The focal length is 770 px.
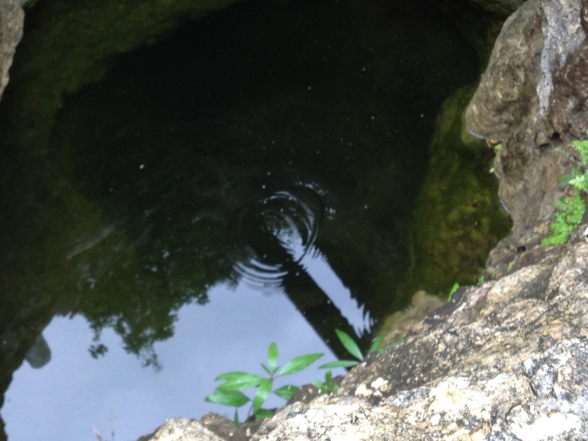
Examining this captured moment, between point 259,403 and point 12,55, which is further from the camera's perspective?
point 12,55

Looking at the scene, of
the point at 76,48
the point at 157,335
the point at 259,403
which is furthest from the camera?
the point at 76,48

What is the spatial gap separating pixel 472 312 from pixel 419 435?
853mm

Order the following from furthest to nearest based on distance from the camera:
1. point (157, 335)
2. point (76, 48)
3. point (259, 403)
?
1. point (76, 48)
2. point (157, 335)
3. point (259, 403)

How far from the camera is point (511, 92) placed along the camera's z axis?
16.8 ft

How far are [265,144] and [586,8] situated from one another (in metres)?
2.30

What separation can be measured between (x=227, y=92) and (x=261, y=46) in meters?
0.51

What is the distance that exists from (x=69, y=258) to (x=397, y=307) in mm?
2211

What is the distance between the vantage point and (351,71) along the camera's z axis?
19.1 feet

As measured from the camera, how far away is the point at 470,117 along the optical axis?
5464 mm

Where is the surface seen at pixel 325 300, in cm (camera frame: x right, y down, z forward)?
(20, 51, 504)

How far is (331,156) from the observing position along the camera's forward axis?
5.47 m

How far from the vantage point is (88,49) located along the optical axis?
593cm

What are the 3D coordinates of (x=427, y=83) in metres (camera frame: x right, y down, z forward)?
(0.99, -1.02, 5.77)

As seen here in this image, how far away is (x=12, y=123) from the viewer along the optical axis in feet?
18.2

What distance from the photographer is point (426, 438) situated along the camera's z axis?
230cm

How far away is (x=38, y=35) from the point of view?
5.87 metres

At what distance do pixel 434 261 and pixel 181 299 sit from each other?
168 cm

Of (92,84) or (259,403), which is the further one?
(92,84)

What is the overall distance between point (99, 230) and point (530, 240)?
2.84 meters

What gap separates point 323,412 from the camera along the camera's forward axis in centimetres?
254

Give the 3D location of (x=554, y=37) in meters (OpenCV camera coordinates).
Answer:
(1.49, -1.06, 4.51)
